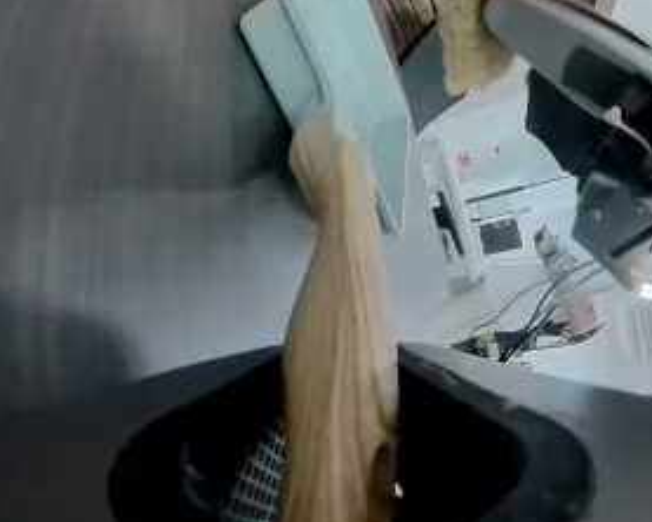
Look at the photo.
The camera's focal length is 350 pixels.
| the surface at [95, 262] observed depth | 7.9 cm. |
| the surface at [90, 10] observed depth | 7.4 cm. |
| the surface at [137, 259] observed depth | 9.0 cm. |
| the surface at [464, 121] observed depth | 125.7 cm. |
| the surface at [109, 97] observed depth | 8.3 cm. |
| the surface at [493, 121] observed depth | 127.5 cm. |
